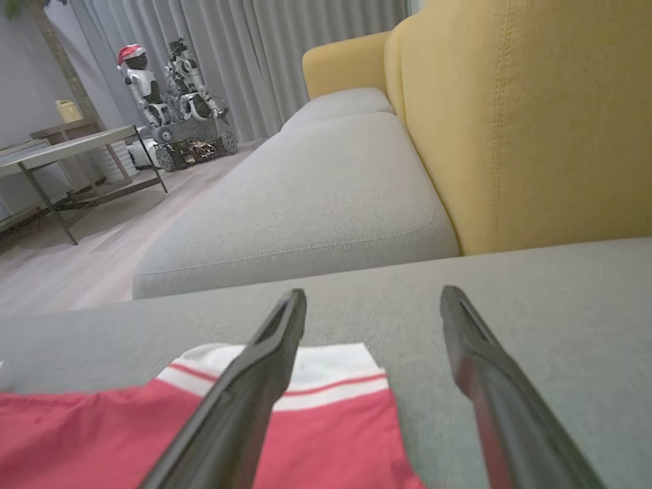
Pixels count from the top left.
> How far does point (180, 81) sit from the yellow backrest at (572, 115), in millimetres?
3514 mm
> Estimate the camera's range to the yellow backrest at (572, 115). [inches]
13 in
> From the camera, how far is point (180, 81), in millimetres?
3223 mm
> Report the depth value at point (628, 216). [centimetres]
37 cm
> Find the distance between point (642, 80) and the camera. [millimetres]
309 mm
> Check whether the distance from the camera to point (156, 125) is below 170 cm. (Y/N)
N
